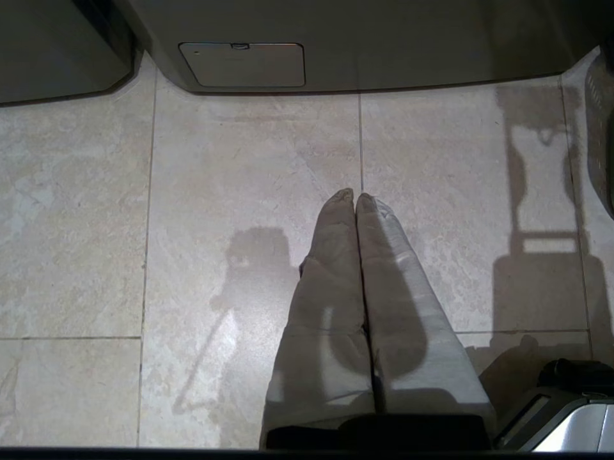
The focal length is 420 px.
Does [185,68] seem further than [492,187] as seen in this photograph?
No

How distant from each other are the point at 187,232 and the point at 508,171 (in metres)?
0.508

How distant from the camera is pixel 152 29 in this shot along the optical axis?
1.695 feet

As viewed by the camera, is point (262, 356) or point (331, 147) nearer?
point (262, 356)

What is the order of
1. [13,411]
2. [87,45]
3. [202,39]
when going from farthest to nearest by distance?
[13,411] > [87,45] > [202,39]

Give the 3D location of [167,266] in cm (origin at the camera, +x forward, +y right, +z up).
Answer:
(64.1, -21.0, -5.5)

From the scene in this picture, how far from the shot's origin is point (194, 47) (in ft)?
1.790

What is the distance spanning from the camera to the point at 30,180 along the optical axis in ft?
2.193

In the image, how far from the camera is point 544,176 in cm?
64.8

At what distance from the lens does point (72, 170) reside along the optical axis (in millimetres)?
669

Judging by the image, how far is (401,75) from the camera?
620mm

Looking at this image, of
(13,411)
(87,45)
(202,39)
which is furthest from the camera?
(13,411)

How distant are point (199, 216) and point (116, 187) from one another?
0.139m

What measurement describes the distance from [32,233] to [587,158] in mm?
876

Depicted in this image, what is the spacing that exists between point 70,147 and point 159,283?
0.264m

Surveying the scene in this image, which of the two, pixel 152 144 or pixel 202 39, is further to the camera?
pixel 152 144

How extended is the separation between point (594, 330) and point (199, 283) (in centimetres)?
59.1

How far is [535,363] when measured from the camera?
600 mm

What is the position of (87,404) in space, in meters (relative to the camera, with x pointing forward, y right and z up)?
(0.619, -0.322, -0.256)

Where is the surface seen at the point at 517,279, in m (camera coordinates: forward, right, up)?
(0.621, 0.316, -0.074)

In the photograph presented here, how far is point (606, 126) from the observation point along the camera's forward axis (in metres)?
0.659

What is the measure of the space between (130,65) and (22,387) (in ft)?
1.688

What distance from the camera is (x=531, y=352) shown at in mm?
603
